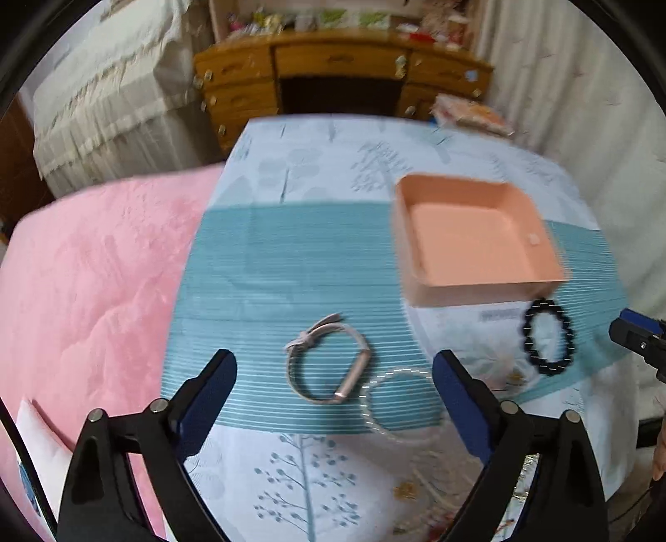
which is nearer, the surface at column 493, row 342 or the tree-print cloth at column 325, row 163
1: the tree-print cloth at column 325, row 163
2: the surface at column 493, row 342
2
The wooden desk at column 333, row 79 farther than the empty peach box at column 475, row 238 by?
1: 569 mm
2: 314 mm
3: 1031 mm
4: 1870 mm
1
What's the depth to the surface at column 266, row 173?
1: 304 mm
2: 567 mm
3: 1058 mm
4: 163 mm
1
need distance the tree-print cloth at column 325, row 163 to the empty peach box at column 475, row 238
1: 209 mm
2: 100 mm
1
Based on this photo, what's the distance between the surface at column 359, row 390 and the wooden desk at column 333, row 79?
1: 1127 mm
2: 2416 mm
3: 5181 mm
1
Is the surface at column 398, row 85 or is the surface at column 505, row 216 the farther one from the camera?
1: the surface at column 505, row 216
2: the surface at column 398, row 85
2
